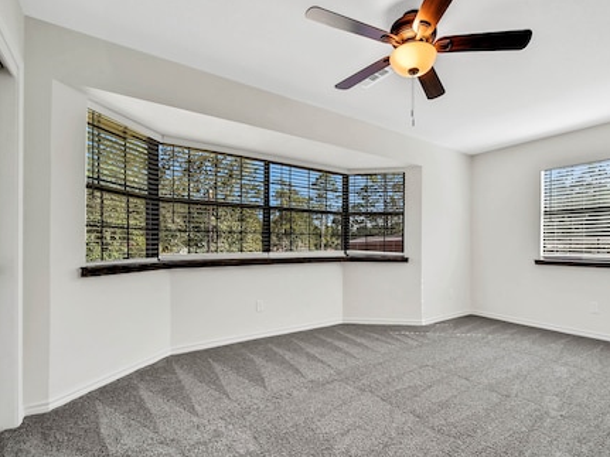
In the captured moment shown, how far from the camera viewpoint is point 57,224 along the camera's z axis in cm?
261

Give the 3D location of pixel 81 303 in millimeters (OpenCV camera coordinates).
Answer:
(-1550, 553, 2747)

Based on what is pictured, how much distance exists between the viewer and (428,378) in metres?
2.64

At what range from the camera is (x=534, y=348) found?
324 cm

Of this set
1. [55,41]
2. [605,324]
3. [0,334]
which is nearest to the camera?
[0,334]

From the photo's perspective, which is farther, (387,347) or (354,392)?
(387,347)

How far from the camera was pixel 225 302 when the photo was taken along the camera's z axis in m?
3.83

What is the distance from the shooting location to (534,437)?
1.72 metres

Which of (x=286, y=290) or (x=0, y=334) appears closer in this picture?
(x=0, y=334)

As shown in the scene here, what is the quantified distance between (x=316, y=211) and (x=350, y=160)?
2.56 feet

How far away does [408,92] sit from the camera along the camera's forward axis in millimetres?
3199

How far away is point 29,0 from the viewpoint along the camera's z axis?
8.13 ft

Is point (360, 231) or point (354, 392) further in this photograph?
point (360, 231)

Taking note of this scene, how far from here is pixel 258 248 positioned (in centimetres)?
418

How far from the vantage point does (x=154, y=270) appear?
3.40 m

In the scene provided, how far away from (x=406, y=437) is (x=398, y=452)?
0.15m

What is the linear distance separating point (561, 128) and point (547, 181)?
0.70m

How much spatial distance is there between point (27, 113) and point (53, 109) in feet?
0.45

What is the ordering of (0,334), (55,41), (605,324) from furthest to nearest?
(605,324), (55,41), (0,334)

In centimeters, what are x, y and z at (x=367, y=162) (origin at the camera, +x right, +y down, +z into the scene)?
(83, -82, 440)

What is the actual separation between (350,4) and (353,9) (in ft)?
0.13

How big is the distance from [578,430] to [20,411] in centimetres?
333

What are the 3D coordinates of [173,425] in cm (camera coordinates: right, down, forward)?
(-76, 119, 217)
